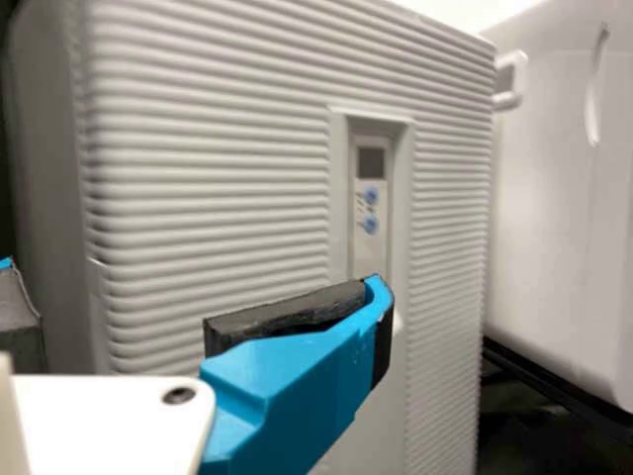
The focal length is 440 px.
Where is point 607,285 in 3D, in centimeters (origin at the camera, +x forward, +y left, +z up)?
(31.9, -21.0, -3.6)

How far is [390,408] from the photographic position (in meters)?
0.317

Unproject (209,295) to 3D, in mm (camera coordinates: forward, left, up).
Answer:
(220, 51, -30)

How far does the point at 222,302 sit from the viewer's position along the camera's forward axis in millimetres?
224

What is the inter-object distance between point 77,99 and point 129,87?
0.087ft

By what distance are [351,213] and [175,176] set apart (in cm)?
11.5

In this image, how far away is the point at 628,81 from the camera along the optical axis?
293 mm

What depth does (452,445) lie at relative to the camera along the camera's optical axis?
38.3 centimetres

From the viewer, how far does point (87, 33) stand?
183 millimetres

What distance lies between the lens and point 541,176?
36.7cm

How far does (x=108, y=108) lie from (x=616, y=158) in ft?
1.037

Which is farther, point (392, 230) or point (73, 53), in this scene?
point (392, 230)

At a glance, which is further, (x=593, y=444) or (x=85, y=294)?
(x=593, y=444)

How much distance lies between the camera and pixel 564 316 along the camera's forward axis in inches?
14.12

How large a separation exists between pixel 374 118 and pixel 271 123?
0.251 ft

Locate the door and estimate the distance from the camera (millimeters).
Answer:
[217, 189], 216 millimeters

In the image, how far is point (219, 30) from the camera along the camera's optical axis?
210 millimetres

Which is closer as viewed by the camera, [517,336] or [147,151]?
[147,151]
